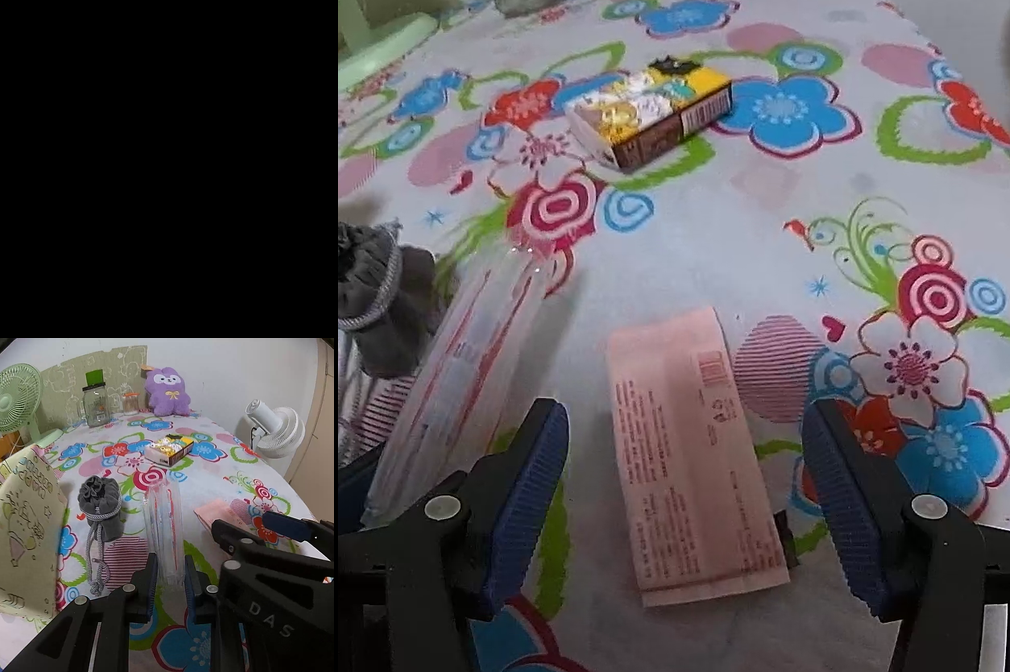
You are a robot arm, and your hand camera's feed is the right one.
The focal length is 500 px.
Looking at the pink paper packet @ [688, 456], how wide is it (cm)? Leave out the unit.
4.1

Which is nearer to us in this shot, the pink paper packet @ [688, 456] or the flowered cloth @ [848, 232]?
pink paper packet

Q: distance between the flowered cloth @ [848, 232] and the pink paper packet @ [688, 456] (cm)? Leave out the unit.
10.7

